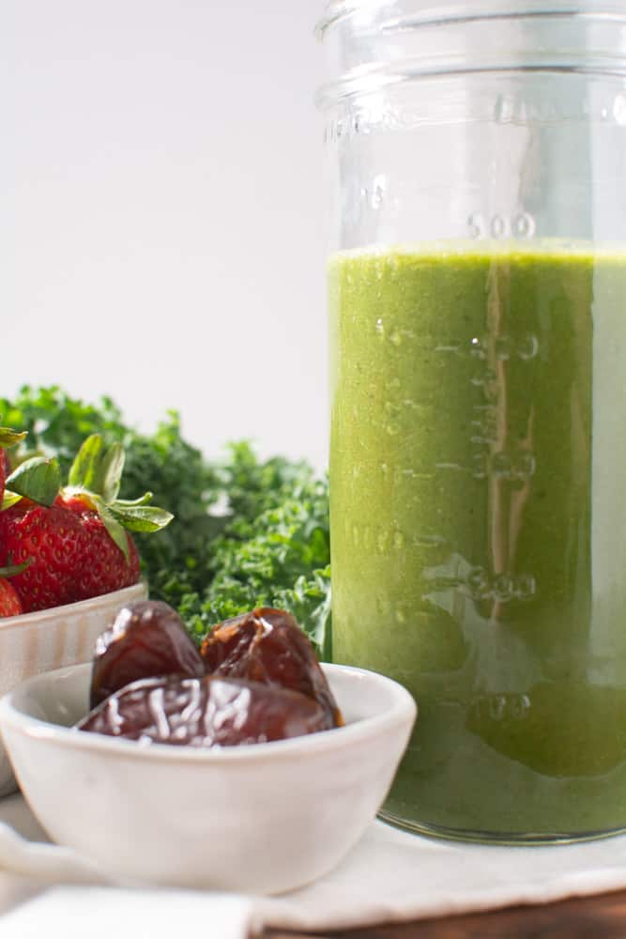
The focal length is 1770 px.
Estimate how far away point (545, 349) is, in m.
0.35
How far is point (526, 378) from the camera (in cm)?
34.7
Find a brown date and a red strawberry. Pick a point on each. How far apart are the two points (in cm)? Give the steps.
Brown date: at (206, 713), depth ≈ 31.7 cm
Red strawberry: at (100, 555), depth ≈ 40.9 cm
Difference in the image plane ≈ 3.8 cm
Depth difference = 40.9 − 31.7 = 9.2 cm
Distance = √(difference in the image plane² + depth difference²) = √(3.8² + 9.2²) = 10.0 cm
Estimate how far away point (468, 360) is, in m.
0.35
